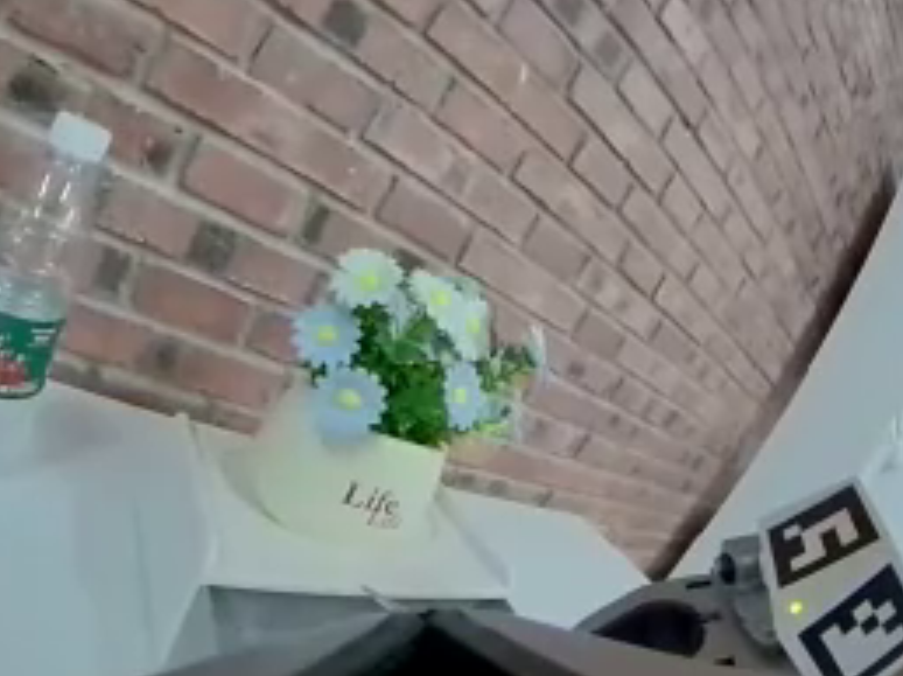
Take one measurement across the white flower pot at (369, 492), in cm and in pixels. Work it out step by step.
Real size ~ 12.1 cm
Edge pixels: (258, 441), (427, 517)
Size in pixels = sqrt((427 - 258)**2 + (517 - 441)**2) = 185 px
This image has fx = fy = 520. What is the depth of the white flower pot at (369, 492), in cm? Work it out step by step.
Depth = focal length * real size / size in pixels = 520 * 12.1 / 185 = 34.0 cm
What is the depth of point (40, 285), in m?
0.26
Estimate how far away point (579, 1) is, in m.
0.52
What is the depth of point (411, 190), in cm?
53.3
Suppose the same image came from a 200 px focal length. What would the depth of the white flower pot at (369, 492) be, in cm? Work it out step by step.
Depth = focal length * real size / size in pixels = 200 * 12.1 / 185 = 13.1 cm
